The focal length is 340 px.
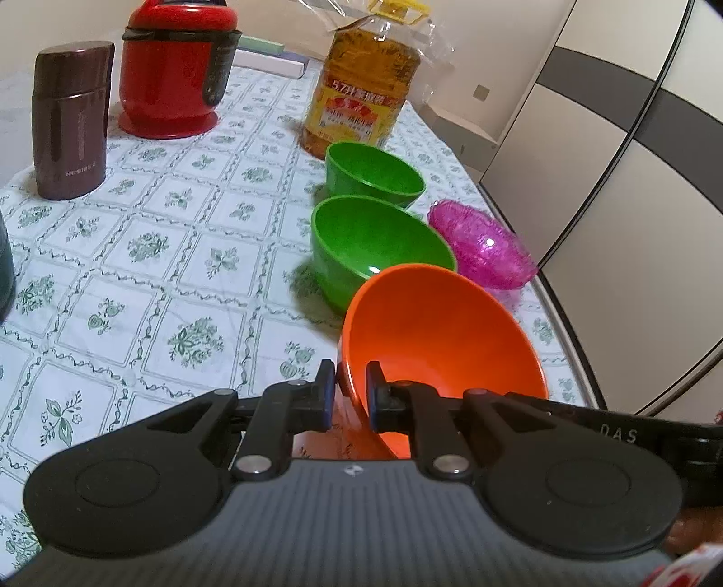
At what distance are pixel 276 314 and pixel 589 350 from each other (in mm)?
1333

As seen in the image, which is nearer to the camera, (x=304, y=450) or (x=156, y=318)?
(x=304, y=450)

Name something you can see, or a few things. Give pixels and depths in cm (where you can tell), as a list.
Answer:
- red rice cooker [176, 68]: 39.8 cm
- brown flask [70, 118]
- big oil bottle [362, 90]: 51.1 cm
- large green bowl [375, 244]: 38.6 cm
- flowered tablecloth [149, 253]: 30.3 cm
- orange bowl [434, 330]: 23.8 cm

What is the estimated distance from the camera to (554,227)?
4.577ft

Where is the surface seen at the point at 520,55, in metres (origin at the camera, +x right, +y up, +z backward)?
(1.029, 1.406, -1.510)

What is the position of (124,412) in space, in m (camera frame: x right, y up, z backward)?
(-0.161, -0.090, -0.187)

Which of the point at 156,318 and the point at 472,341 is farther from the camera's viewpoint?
the point at 156,318

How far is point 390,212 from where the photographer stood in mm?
376

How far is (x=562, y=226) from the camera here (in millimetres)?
1342

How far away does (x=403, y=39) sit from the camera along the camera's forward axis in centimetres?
48.6

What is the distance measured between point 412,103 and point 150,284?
1.811 m

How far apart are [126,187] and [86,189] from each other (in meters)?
0.060

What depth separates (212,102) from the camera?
1.625 feet

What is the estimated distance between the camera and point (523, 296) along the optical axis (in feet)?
1.601

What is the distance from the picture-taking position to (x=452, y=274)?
22.3 cm

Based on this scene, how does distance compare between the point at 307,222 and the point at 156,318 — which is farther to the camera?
the point at 307,222

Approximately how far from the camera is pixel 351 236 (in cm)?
37.4
